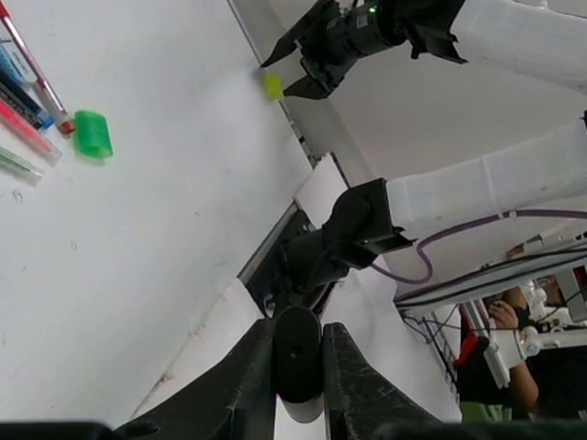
5 centimeters of clearance, enough for the green cap located at <93, 141>? (Y/N)

Y

How long is it, the green cap located at <93, 141>? Tell me briefly.

3.5 centimeters or so.

How far is it from the green cap located at <93, 141> over to the red pen located at <46, 92>? Tell me briefly.

Best guess: 4.4 centimeters.

